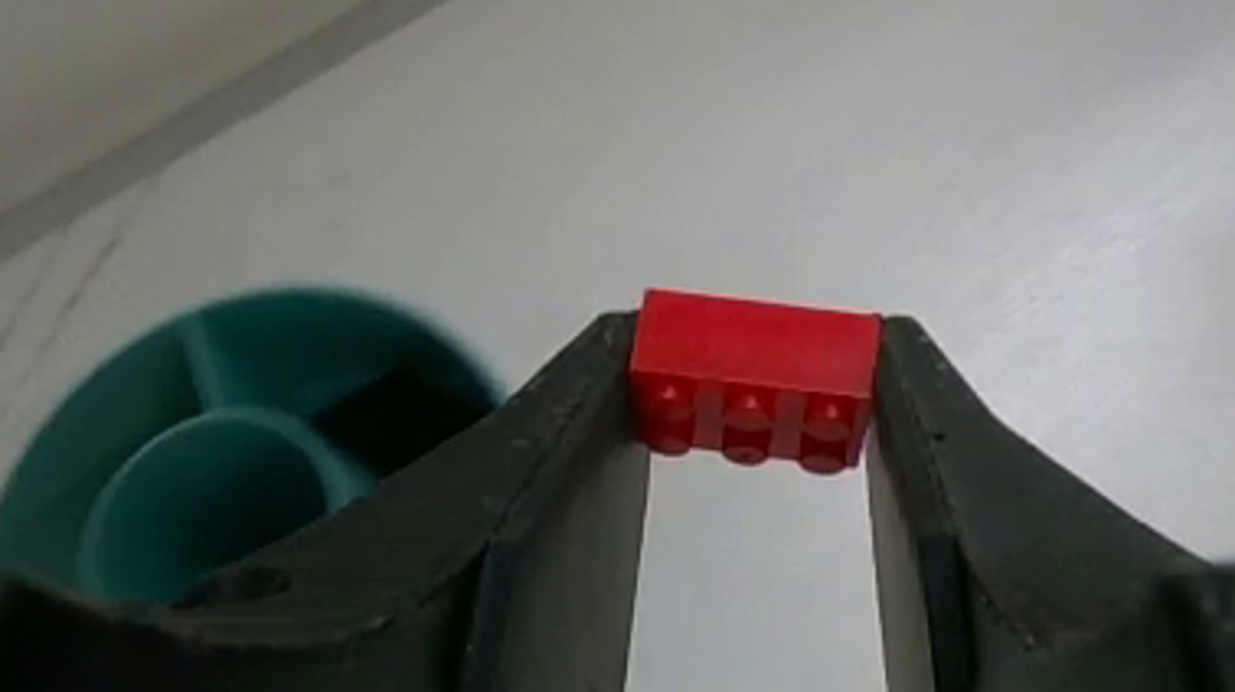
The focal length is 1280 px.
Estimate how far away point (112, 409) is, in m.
0.36
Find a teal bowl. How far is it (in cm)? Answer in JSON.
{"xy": [73, 445], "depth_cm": 35.4}
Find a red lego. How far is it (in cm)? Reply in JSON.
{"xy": [756, 377], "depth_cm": 12.3}
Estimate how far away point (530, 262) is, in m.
0.46
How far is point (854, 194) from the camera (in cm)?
46.5
